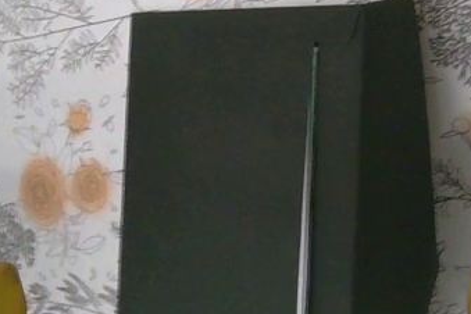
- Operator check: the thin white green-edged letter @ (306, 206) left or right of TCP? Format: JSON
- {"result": "right"}
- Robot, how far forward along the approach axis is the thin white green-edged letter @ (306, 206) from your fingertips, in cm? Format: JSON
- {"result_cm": 11.1}
